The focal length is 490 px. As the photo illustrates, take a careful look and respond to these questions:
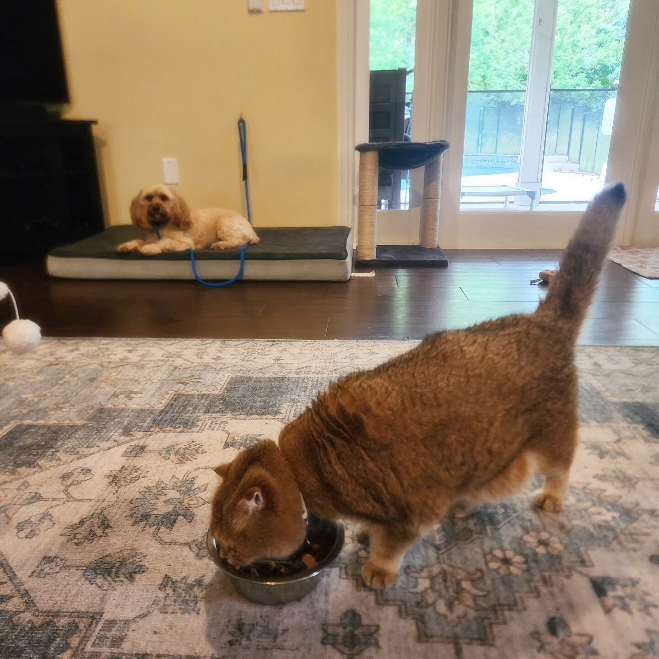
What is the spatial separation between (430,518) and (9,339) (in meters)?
1.09

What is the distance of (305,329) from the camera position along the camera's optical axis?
2.24m

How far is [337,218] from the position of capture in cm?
372

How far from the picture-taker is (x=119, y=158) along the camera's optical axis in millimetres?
3701

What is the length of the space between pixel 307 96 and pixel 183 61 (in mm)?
900

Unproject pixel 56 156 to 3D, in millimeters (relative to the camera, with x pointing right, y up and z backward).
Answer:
(-1964, 1246, -3500)

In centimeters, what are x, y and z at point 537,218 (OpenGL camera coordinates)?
(157, 84, -367)

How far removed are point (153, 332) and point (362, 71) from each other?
7.90 feet

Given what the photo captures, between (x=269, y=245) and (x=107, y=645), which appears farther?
(x=269, y=245)

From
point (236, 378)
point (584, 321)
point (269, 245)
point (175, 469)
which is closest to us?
point (584, 321)

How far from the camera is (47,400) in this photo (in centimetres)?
165

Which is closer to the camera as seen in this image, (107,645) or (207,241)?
(107,645)

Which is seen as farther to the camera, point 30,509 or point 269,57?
point 269,57

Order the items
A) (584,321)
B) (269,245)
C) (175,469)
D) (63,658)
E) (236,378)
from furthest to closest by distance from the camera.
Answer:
(269,245), (236,378), (175,469), (584,321), (63,658)

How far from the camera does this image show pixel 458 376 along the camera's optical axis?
901 millimetres

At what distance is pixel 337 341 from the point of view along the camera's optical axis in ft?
6.81

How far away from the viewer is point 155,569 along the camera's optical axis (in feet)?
3.28

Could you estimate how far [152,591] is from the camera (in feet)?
3.12

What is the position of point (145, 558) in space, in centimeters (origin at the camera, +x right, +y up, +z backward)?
(-39, -48, -103)

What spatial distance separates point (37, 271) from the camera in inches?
127

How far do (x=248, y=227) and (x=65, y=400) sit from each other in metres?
1.91

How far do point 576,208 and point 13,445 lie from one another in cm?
378

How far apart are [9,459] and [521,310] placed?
7.22 ft
